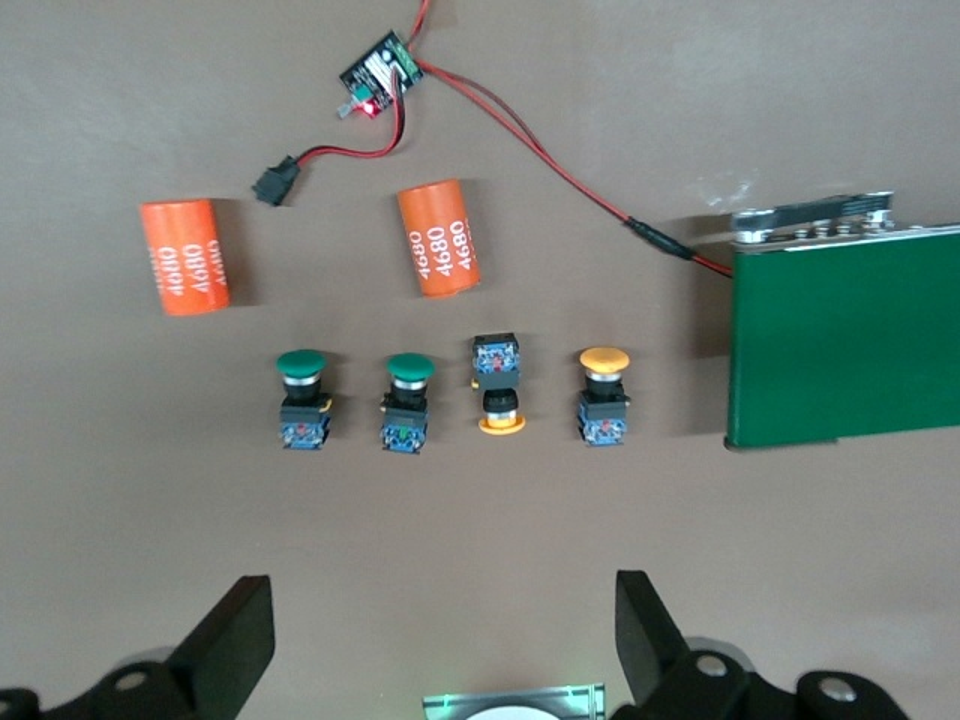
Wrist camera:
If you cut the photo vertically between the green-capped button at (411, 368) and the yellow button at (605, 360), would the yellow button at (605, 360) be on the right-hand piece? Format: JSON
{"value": "yes"}
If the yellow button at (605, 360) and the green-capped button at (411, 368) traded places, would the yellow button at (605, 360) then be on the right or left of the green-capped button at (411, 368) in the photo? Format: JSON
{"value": "left"}
